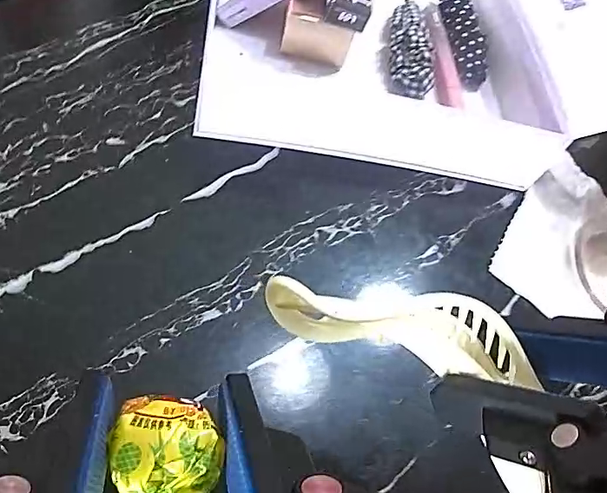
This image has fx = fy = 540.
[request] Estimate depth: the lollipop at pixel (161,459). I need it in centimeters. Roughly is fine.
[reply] 10
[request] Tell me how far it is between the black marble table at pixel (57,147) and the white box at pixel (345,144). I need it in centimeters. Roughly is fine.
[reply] 17
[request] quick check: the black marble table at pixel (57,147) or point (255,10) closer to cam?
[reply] black marble table at pixel (57,147)
